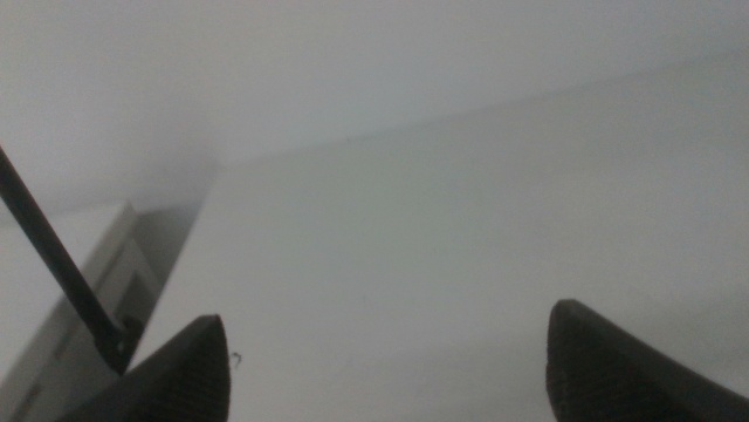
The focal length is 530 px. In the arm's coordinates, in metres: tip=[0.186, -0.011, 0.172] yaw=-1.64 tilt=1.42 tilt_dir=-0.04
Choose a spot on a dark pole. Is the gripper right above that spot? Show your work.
Dark pole: at (27, 212)
Going straight down, the gripper lands: below the image
Error right in the image ≈ -0.273 m
Error up in the image ≈ 0.251 m
Image right, in the arm's axes = (cos(yaw), sin(yaw)) = (cos(-1.64), sin(-1.64)) = (-0.069, -0.998)
Image up, in the arm's axes = (-sin(yaw), cos(yaw)) = (0.998, -0.069)
Move = error right × image right + error up × image up = -0.273 × (-0.069, -0.998) + 0.251 × (0.998, -0.069) = (0.269, 0.255) m
New position = tip + move = (0.186, -0.011) + (0.269, 0.255) = (0.455, 0.244) m
Length of the move = √(0.269² + 0.255²) = 0.371 m
Lined up (within 0.02 m)? 0.371 ≥ 0.02, so no
